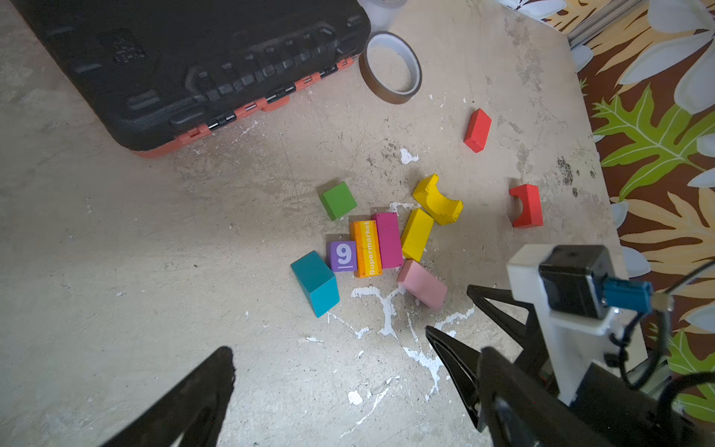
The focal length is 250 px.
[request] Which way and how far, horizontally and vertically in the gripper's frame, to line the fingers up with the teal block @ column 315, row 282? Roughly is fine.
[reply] 4 centimeters left, 7 centimeters down
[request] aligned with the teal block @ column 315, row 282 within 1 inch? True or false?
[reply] False
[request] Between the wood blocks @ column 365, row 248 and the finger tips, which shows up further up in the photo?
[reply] The wood blocks @ column 365, row 248
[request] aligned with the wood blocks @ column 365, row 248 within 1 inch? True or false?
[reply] False
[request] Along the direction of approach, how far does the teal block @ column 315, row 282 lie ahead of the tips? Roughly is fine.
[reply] 13 centimeters
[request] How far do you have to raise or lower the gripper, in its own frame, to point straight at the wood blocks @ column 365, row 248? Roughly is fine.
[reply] 6 centimeters down
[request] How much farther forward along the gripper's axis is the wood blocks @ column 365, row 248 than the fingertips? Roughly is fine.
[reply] 17 centimeters
